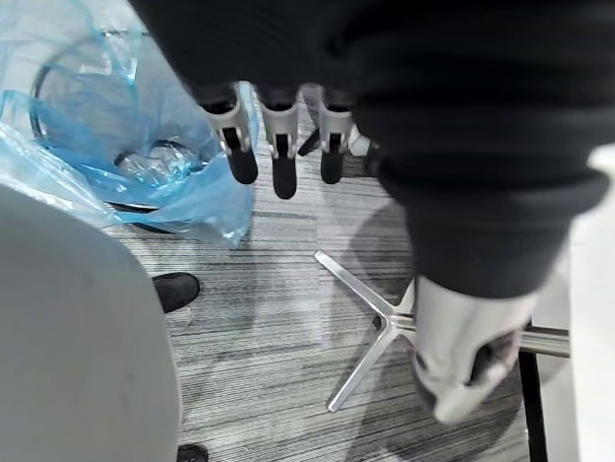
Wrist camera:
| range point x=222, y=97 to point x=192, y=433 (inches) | 24.3 |
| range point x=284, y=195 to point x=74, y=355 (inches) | 5.0 |
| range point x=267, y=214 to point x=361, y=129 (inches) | 24.0 |
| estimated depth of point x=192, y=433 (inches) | 21.0 |
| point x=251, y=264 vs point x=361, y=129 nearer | point x=361, y=129 |
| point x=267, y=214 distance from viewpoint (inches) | 26.2 |
